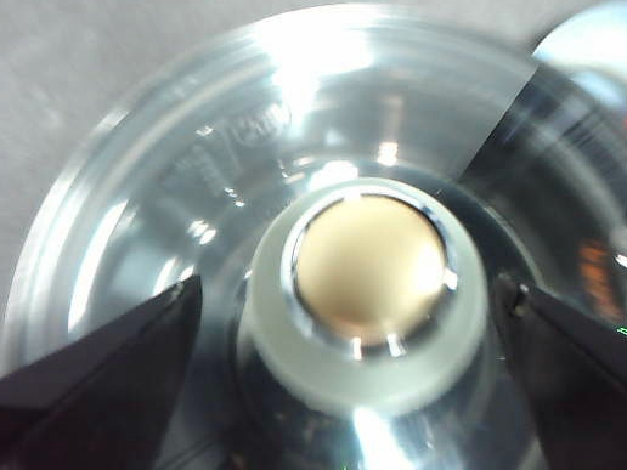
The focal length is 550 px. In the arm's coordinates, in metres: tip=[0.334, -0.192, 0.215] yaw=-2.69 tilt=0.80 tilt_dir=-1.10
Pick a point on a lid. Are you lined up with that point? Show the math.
Lid: at (209, 187)
Spot straight below the gripper: (354, 318)
Error right in the picture ≈ -0.063 m
Error up in the picture ≈ 0.073 m
Picture right, in the arm's axes = (cos(yaw), sin(yaw)) = (cos(-2.69), sin(-2.69)) = (-0.900, -0.436)
Picture up, in the arm's axes = (-sin(yaw), cos(yaw)) = (0.436, -0.900)
Move = error right × picture right + error up × picture up = -0.063 × (-0.900, -0.436) + 0.073 × (0.436, -0.900) = (0.089, -0.038) m
Target = tip + move = (0.334, -0.192) + (0.089, -0.038) = (0.423, -0.230) m
Distance to move = √(0.089² + (-0.038)²) = 0.097 m
Lined up (within 0.02 m)? 0.097 ≥ 0.02, so no
